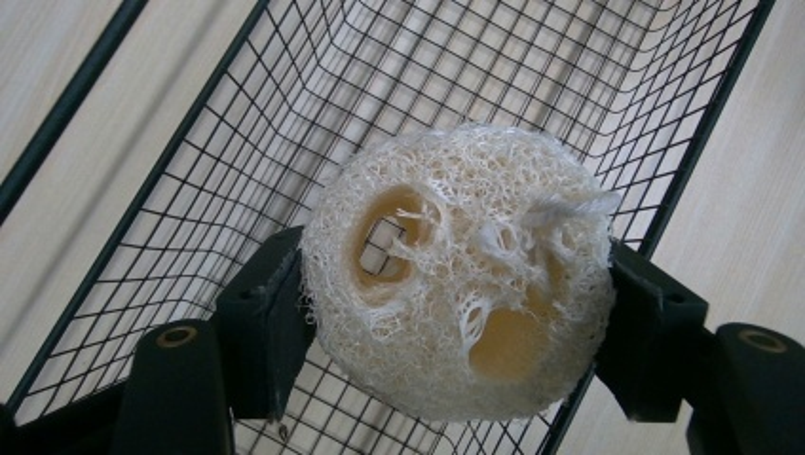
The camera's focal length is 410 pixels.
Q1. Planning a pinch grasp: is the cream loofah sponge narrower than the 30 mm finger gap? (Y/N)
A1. N.

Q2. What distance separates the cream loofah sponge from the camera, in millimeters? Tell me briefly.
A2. Around 77 mm.

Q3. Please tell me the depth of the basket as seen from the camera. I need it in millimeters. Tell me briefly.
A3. 208 mm or so.

